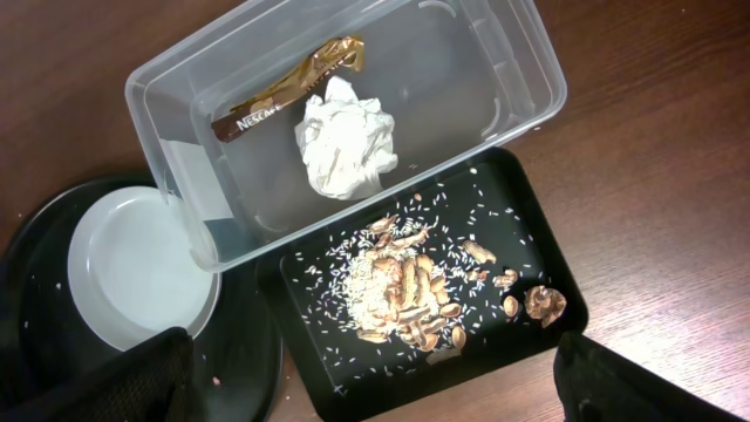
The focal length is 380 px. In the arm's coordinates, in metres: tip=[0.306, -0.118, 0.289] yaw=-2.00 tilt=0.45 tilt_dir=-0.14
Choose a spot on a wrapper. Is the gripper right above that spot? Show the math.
Wrapper: pixel (283, 84)
Going straight down, the gripper lands at: (412, 245)
Error right in the image ≈ -0.130 m
Error up in the image ≈ 0.162 m
Image right, in the arm's axes = (cos(yaw), sin(yaw)) = (cos(-2.00), sin(-2.00)) = (-0.416, -0.909)
Image up, in the arm's axes = (-sin(yaw), cos(yaw)) = (0.909, -0.416)
Move = error right · image right + error up · image up = -0.130 · (-0.416, -0.909) + 0.162 · (0.909, -0.416) = (0.201, 0.051) m
Goal = tip + move = (0.306, -0.118) + (0.201, 0.051) = (0.507, -0.067) m
Length of the move = √(0.201² + 0.051²) = 0.207 m
Lined up (within 0.02 m)? 0.207 ≥ 0.02, so no
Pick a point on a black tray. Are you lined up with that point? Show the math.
Black tray: pixel (527, 236)
Going straight down, the gripper lands at: (412, 245)
Error right in the image ≈ 0.112 m
Error up in the image ≈ 0.010 m
Image right, in the arm's axes = (cos(yaw), sin(yaw)) = (cos(-2.00), sin(-2.00)) = (-0.416, -0.909)
Image up, in the arm's axes = (-sin(yaw), cos(yaw)) = (0.909, -0.416)
Move = error right · image right + error up · image up = 0.112 · (-0.416, -0.909) + 0.010 · (0.909, -0.416) = (-0.038, -0.106) m
Goal = tip + move = (0.306, -0.118) + (-0.038, -0.106) = (0.268, -0.224) m
Length of the move = √((-0.038)² + (-0.106)²) = 0.113 m
Lined up (within 0.02 m)? 0.113 ≥ 0.02, so no
